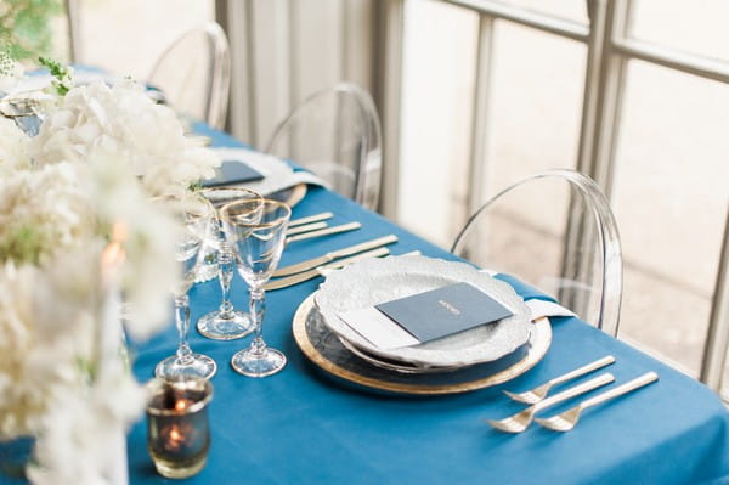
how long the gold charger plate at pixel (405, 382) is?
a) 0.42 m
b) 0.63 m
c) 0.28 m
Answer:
c) 0.28 m
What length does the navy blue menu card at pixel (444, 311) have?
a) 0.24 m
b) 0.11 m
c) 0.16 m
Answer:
c) 0.16 m
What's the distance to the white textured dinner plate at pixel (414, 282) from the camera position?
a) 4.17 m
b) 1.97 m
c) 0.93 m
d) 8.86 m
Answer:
b) 1.97 m
